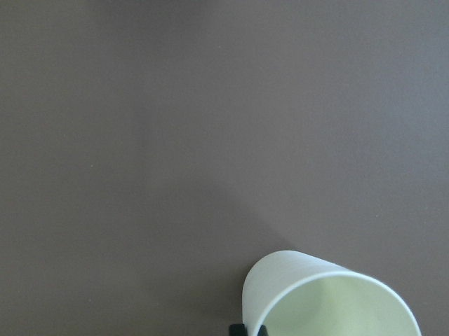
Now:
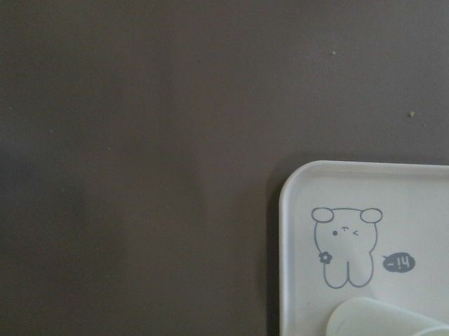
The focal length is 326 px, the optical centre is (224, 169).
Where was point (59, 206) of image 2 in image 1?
out of view
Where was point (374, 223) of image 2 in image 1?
out of view
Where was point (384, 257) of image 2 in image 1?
out of view
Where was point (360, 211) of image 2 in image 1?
out of view
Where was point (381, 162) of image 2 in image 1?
out of view
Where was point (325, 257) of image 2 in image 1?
out of view
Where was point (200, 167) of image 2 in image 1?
out of view
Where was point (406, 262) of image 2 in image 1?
out of view
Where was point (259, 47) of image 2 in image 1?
out of view
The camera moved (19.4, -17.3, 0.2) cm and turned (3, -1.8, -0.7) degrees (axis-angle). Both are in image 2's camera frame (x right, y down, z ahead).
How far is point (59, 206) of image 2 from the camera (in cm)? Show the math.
In image 1: out of view, so can't triangulate
Depth by eye ≈ 23.2 cm
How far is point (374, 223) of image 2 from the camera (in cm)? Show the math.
In image 1: out of view, so can't triangulate
Depth by eye ≈ 26.6 cm
